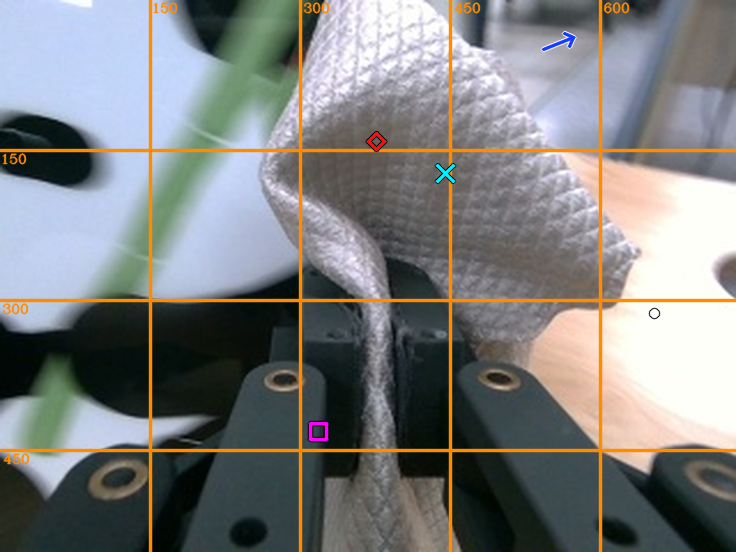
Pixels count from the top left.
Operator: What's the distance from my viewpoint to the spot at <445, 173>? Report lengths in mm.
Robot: 87 millimeters.
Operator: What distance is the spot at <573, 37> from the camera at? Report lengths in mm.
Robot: 2502 millimeters.
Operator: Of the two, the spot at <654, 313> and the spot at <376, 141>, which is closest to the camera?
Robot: The spot at <376, 141>.
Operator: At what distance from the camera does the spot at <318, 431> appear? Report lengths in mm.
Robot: 61 millimeters.
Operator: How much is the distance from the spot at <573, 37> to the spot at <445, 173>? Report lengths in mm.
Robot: 2839 millimeters.
